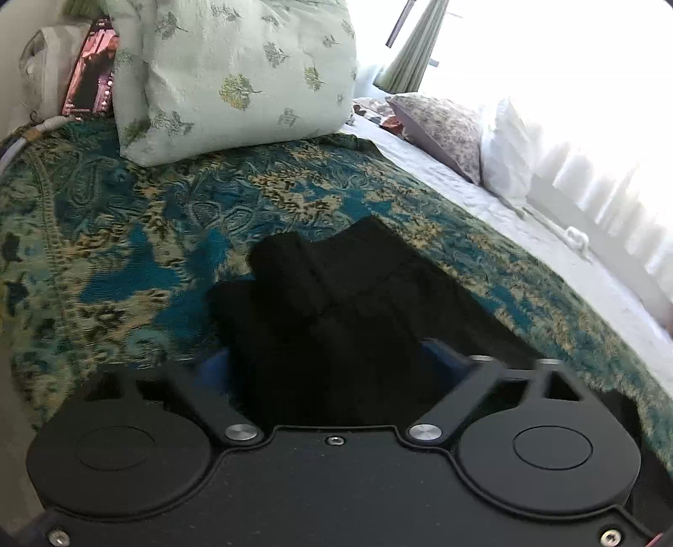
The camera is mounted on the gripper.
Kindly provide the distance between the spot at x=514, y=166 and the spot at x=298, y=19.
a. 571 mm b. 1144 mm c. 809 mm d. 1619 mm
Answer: c
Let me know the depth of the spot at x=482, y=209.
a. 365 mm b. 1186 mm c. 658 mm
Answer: c
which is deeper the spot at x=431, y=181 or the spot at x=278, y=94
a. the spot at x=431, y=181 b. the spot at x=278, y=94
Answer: a
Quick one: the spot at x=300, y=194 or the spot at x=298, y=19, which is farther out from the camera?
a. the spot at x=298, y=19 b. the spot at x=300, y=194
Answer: a
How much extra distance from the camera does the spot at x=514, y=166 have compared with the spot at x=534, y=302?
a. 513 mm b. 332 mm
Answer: a
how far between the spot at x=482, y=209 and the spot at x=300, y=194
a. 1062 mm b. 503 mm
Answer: b
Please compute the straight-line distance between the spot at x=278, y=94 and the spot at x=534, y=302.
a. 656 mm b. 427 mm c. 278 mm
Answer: b
